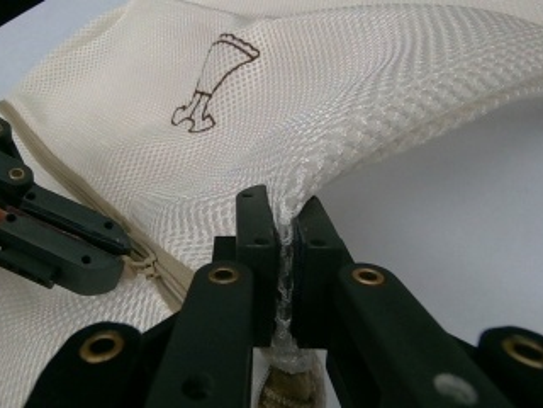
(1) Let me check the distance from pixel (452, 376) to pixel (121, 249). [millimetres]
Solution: The Euclidean distance from pixel (452, 376) to pixel (121, 249) measures 108mm.
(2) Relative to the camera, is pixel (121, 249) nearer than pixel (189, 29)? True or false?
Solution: true
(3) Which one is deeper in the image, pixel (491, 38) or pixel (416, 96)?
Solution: Between pixel (416, 96) and pixel (491, 38), the more distant from the lens is pixel (491, 38).
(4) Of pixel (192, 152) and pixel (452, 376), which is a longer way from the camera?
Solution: Of pixel (192, 152) and pixel (452, 376), the one with the larger depth is pixel (192, 152).
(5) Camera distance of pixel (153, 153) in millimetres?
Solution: Pixel (153, 153) sits 251mm from the camera.
